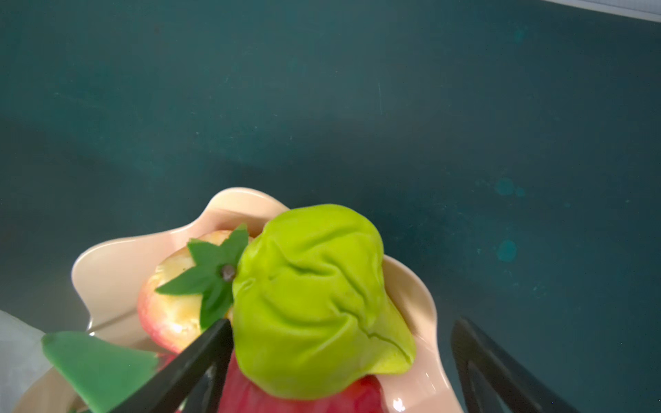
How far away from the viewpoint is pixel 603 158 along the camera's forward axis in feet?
0.538

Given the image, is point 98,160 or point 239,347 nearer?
point 239,347

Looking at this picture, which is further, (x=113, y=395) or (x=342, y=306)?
(x=113, y=395)

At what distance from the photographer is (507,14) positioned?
7.01 inches

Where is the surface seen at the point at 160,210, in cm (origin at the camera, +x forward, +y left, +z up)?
(20.3, 15.5, -0.8)

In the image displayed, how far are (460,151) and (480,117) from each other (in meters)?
0.028

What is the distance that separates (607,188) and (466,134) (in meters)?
0.101

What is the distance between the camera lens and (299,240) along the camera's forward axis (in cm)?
8.8

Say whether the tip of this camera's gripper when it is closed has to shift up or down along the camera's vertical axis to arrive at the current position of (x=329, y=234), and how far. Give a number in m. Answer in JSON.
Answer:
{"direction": "up", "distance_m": 0.038}

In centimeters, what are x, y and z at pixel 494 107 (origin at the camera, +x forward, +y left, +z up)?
(17.5, -11.7, 6.6)

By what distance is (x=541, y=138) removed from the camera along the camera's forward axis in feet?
0.556

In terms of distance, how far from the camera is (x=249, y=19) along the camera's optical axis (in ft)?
0.667

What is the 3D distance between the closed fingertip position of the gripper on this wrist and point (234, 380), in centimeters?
4.8

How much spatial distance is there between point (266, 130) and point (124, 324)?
0.163m

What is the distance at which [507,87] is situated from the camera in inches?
6.87

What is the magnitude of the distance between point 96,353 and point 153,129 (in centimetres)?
16.5

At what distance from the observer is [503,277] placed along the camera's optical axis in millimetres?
167

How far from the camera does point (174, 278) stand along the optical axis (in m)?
0.101

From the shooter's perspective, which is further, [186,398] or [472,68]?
[472,68]

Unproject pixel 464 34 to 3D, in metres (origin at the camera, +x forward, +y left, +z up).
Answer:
(0.181, -0.098, 0.121)

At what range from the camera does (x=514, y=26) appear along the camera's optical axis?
0.177m

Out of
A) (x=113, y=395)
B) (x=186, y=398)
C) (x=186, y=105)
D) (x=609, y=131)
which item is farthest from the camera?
(x=186, y=105)

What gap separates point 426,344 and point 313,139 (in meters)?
0.151

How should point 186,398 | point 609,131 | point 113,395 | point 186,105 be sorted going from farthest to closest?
point 186,105, point 609,131, point 113,395, point 186,398

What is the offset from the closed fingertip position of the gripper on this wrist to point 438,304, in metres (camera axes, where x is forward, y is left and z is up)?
(0.077, -0.074, -0.021)

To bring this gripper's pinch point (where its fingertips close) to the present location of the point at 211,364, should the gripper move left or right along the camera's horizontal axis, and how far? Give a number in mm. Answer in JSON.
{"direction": "left", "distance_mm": 44}

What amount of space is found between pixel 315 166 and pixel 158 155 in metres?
0.143
